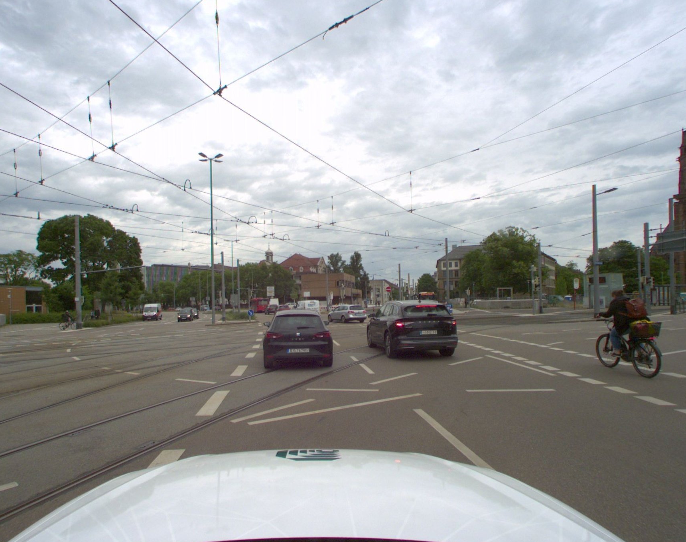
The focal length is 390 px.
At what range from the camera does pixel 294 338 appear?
8.66m

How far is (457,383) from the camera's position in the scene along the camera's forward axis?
24.0 ft

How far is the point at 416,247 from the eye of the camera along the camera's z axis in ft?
94.3

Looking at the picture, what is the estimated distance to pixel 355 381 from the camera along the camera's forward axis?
24.7 ft

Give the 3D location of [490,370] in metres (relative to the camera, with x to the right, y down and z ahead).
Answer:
(3.13, 2.14, 8.60)

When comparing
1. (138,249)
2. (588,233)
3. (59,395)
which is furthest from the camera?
(138,249)

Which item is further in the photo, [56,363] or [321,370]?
[56,363]

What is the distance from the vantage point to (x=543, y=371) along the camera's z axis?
8.48m

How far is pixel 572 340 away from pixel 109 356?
51.1ft

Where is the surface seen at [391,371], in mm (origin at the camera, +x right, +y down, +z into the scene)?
(1023, 2228, 8650)

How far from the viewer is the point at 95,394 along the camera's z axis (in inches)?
253

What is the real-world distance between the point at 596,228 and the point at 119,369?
30459 millimetres

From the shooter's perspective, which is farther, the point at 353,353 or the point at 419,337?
the point at 353,353

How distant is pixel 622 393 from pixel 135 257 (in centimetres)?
7879

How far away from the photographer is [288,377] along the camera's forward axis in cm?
801

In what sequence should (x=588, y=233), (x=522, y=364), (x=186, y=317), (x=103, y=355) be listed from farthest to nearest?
(x=186, y=317), (x=588, y=233), (x=103, y=355), (x=522, y=364)

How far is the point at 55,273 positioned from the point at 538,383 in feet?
277

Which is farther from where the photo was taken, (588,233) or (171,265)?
(171,265)

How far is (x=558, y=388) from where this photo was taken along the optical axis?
6.89 metres

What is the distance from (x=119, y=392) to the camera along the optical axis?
655cm

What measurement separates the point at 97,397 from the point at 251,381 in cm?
279

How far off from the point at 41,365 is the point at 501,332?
17906mm

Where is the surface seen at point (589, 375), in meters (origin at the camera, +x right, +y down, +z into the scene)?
(4.77, 2.05, 8.03)
